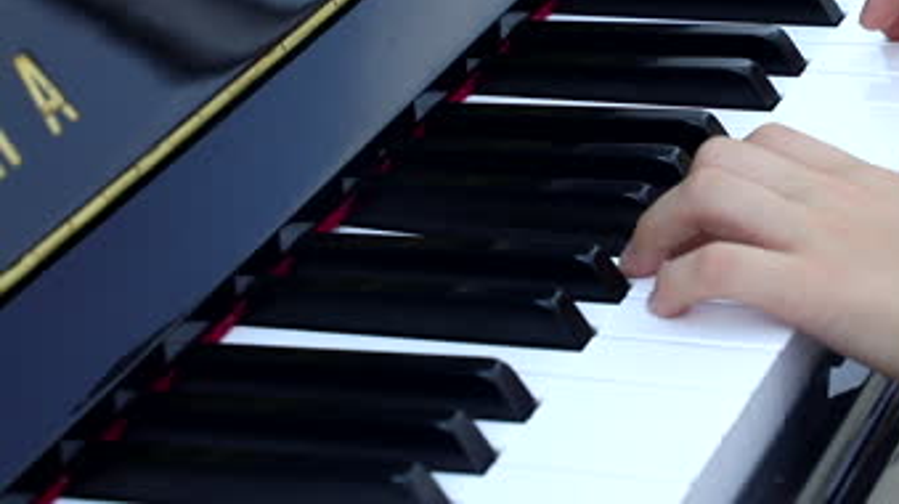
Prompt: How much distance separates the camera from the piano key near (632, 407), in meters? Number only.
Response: 0.781

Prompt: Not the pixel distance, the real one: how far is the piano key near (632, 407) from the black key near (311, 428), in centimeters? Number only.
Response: 8.2

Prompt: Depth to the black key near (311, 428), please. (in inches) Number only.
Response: 31.2

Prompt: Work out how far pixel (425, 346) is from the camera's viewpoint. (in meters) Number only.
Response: 0.823

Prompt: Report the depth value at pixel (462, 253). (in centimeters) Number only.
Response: 84.7

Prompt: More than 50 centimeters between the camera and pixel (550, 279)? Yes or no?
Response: Yes.

